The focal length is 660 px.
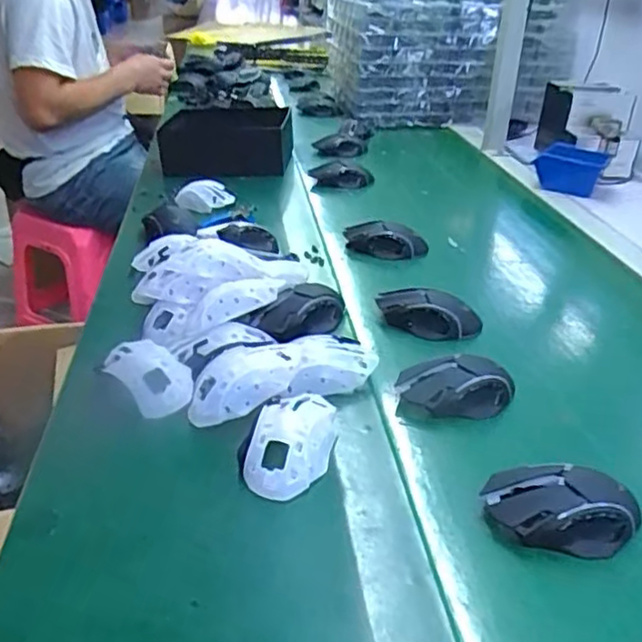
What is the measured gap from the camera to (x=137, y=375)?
0.591 meters

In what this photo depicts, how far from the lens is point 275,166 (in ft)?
3.810

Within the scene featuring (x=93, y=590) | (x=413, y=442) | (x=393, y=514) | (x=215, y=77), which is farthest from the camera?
(x=215, y=77)

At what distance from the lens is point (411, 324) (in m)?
0.728

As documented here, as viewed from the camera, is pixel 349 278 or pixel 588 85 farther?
pixel 588 85

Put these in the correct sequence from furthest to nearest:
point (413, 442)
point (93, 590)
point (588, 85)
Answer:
point (588, 85) → point (413, 442) → point (93, 590)

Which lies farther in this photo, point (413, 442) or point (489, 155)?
point (489, 155)

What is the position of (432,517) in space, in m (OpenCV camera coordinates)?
(0.084, 0.148, 0.493)

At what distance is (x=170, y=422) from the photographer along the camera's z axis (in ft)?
1.900

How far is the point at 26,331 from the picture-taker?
0.894 meters

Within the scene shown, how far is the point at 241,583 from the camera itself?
440 millimetres

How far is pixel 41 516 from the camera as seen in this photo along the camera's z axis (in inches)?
19.11

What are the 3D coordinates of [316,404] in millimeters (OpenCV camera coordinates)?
(-4, 72, 569)

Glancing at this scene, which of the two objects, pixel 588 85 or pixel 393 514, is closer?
pixel 393 514

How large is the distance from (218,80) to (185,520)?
1.721 meters

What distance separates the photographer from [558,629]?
0.412 meters

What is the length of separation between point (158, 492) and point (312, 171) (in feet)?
2.470

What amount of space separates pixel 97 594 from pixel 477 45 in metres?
1.426

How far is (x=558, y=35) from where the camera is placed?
1555mm

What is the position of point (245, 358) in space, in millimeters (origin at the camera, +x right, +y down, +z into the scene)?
(-68, 34, 592)

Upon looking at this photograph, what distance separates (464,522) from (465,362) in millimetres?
171

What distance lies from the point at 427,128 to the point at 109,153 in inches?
30.84

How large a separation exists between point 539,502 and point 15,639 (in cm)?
35.5
